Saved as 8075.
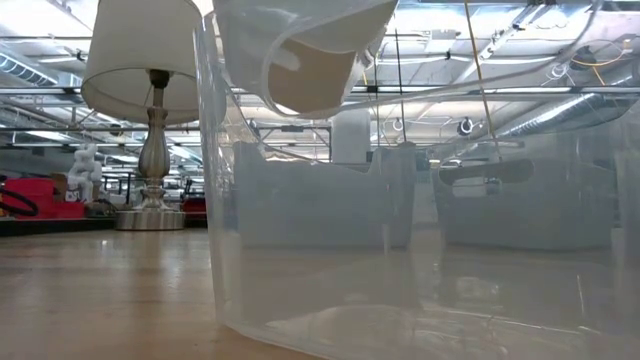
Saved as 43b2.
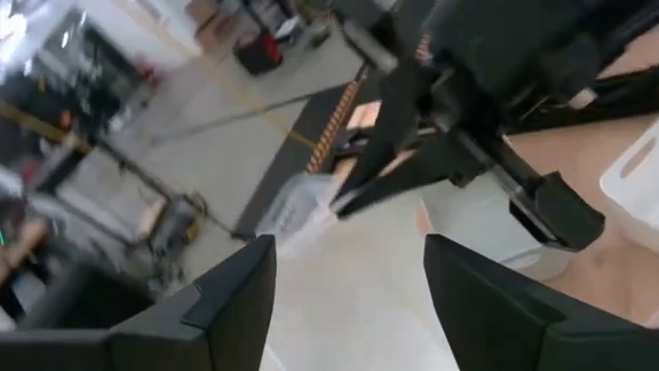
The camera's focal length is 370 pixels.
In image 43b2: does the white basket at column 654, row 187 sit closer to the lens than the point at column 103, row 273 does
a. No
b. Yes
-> b
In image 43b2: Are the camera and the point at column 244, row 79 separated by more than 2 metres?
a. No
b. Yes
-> b
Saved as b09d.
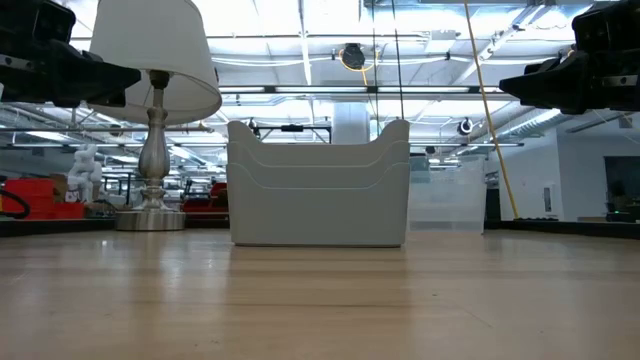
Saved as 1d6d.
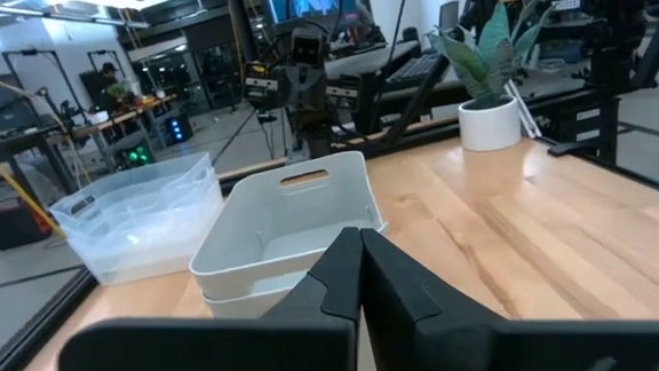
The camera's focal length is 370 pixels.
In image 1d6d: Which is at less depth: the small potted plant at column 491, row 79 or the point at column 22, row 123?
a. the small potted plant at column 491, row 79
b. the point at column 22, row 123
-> a
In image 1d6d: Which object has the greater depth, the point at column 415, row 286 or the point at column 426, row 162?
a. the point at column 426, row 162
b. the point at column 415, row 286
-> a
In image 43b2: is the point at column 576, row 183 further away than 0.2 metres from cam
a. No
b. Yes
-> b
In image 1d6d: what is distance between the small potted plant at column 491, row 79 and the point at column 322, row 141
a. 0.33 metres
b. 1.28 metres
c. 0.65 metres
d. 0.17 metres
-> a
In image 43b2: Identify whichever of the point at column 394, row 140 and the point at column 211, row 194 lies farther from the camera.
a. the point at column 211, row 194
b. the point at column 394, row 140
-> a
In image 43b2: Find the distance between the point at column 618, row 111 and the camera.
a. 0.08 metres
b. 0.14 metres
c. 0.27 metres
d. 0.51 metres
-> d
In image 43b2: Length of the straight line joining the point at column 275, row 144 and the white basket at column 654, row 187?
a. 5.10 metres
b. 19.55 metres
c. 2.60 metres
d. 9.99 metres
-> c
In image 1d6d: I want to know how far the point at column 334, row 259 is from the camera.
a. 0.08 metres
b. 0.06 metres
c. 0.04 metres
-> a
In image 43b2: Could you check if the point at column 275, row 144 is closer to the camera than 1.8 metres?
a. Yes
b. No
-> b
